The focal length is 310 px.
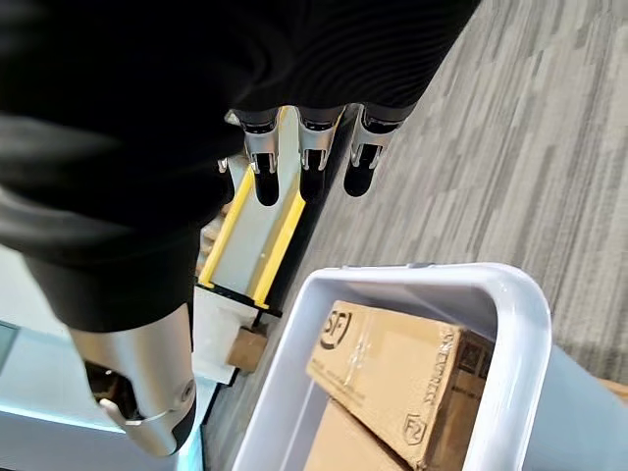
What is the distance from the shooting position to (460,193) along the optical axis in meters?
0.959

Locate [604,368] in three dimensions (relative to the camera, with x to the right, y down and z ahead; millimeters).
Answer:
(523, 202, 524)

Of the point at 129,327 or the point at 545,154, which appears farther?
the point at 545,154

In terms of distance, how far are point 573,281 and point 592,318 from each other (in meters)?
0.081

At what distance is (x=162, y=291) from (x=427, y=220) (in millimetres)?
1067

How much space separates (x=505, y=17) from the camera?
107.5 centimetres

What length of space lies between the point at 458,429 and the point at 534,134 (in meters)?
0.861

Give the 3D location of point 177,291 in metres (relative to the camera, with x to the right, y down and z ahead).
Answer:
(-0.037, 0.012, 0.094)

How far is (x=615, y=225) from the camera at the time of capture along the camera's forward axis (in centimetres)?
58.4

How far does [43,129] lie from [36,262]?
0.113ft

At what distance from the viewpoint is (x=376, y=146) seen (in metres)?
0.152

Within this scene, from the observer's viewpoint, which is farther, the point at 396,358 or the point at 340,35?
the point at 396,358

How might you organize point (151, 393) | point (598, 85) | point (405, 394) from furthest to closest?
point (598, 85) → point (405, 394) → point (151, 393)

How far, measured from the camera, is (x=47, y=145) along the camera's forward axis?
0.056 m

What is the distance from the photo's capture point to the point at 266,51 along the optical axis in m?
0.066

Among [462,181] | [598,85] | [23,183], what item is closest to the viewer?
[23,183]

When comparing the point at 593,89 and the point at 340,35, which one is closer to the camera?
the point at 340,35

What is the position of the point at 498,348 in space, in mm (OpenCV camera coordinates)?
(123, 60, 191)

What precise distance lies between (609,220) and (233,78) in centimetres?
81.2

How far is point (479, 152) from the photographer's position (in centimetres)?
96.2

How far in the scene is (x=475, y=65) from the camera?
3.713 ft

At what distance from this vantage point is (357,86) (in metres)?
0.092

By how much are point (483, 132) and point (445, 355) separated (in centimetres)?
95.8
